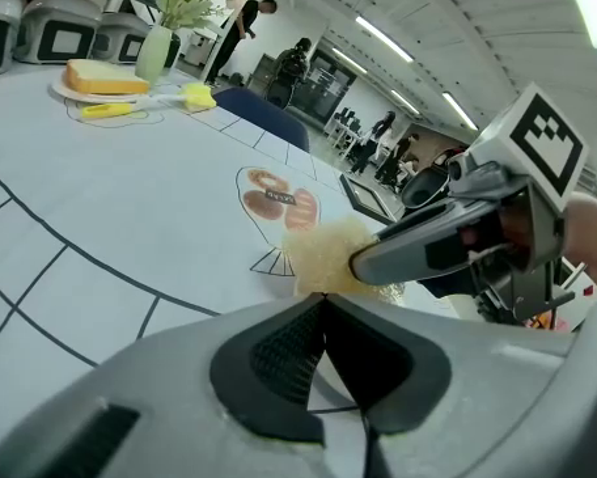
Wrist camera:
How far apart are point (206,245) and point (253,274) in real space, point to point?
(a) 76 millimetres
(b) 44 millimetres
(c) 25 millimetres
(b) 44 millimetres
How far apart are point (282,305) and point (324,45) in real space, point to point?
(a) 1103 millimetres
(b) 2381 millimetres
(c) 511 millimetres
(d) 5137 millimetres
(d) 5137 millimetres
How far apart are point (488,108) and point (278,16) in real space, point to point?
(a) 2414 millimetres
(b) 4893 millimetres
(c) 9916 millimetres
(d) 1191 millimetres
(b) 4893 millimetres
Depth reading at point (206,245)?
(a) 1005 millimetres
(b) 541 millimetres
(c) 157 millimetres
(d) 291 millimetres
(c) 157 millimetres
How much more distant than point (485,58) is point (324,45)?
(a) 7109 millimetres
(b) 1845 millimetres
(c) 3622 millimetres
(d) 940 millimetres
(b) 1845 millimetres
